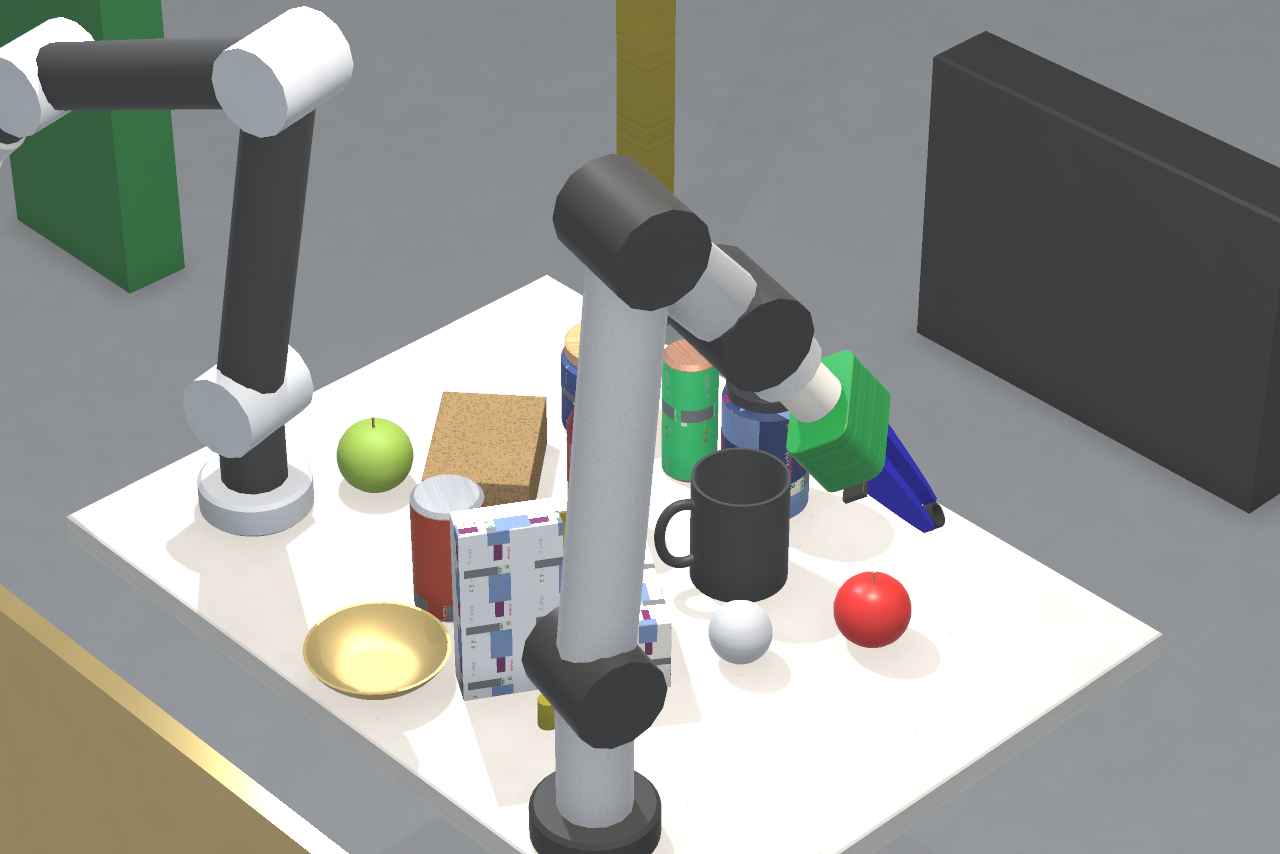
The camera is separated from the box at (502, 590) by 2.9 m.
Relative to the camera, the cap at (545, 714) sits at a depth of 2.9 m.
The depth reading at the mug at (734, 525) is 3.0 m.
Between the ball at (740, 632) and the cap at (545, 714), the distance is 0.2 m.
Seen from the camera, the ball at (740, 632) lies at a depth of 2.9 m.
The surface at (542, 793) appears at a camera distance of 2.8 m.
